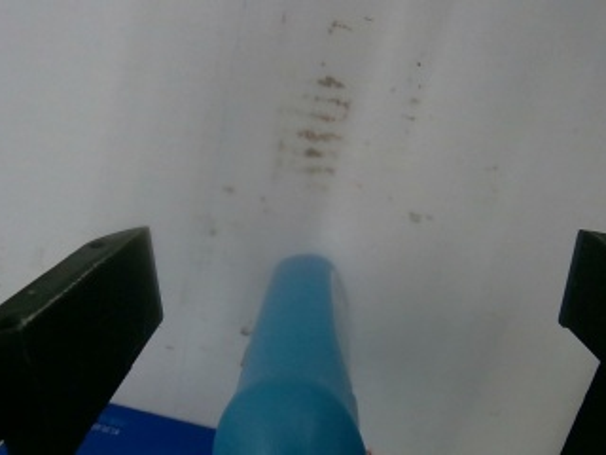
How far are pixel x=557, y=393 and the bottle at x=296, y=378 from each other? I need it in cm. Answer: About 25.6 centimetres
Would you say the bottle at x=296, y=378 or pixel x=557, y=393 is farther from the camera? Answer: Pixel x=557, y=393
how far is it pixel x=561, y=205 to pixel x=116, y=406
I need it in cm. Answer: About 35.0 centimetres
Work out how far pixel x=559, y=72 is from pixel x=413, y=254. I need it in cm. Answer: About 14.7 centimetres
Please tell me the depth of pixel x=559, y=72 as seen from the camera. I need it in cm. Answer: About 25.1 centimetres
What's the camera's distance to pixel x=160, y=116? I need it in cm. Answer: About 27.0 centimetres
